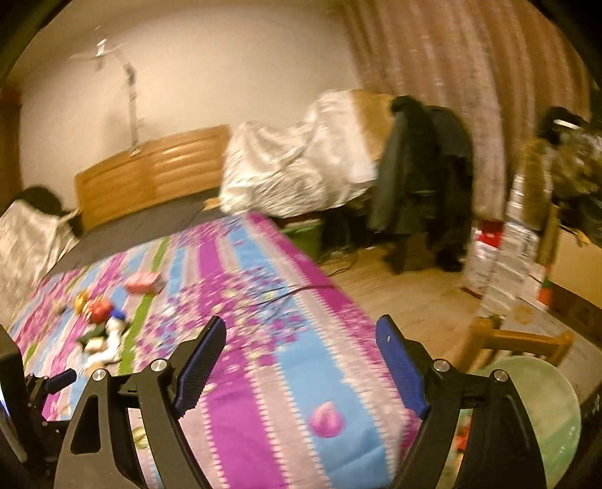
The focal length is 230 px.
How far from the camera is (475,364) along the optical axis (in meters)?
0.294

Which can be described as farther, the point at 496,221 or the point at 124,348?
the point at 496,221

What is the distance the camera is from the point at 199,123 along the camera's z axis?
156.7cm

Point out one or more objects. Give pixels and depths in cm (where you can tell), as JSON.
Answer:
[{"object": "wooden stool", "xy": [507, 338]}, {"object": "pink box", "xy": [143, 282], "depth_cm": 51.0}, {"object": "dark coat", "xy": [425, 169], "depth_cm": 93.1}, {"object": "pale green bag", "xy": [545, 421]}]

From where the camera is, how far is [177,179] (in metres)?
1.629

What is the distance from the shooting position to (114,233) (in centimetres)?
114.1

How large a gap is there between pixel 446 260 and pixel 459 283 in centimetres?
22.5

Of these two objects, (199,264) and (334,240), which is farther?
(334,240)

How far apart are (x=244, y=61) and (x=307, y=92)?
67.1cm

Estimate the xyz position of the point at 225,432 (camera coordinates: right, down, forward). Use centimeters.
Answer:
(-9.0, 20.9, 20.6)

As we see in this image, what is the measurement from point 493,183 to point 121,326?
4.860ft

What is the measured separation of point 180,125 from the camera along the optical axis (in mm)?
1511

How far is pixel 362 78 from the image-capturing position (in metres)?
1.586

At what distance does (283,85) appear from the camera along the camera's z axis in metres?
1.677

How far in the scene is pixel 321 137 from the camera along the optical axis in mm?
1504

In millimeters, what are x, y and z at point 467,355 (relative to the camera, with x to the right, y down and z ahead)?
(287, 172, 295)

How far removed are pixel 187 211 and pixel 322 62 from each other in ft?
6.280

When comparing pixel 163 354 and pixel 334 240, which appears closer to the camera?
pixel 163 354
